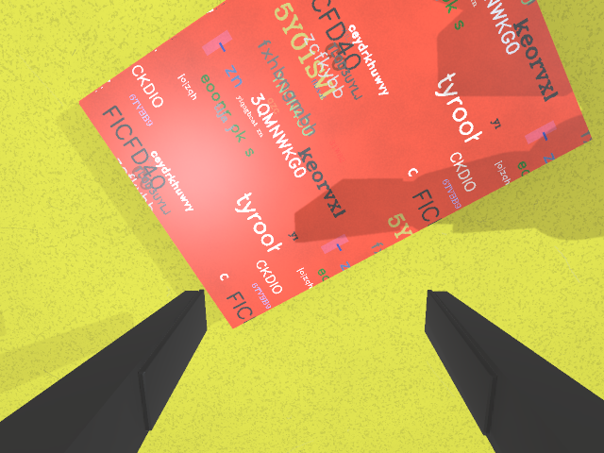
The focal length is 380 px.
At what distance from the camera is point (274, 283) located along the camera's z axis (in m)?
0.193

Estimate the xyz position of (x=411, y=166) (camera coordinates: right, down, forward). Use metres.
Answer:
(0.051, -0.028, 0.176)

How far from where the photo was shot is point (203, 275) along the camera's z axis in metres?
0.193

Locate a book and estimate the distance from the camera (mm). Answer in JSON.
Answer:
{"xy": [330, 130], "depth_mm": 174}

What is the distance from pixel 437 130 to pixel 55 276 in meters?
0.216

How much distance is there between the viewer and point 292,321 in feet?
0.700

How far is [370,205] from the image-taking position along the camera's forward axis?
0.595ft

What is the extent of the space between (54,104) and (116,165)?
4.1cm

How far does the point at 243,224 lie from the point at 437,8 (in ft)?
0.420

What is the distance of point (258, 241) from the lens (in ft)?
0.616

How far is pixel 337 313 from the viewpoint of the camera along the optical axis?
0.211 m

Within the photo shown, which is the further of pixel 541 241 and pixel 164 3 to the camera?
pixel 541 241

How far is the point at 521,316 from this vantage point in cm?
20.8

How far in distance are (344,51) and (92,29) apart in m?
0.121

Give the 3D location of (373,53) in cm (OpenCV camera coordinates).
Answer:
(3.1, -7.6, 16.5)

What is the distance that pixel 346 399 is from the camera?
224 millimetres

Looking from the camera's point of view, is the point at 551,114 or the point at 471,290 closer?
the point at 551,114

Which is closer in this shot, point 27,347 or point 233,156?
point 233,156
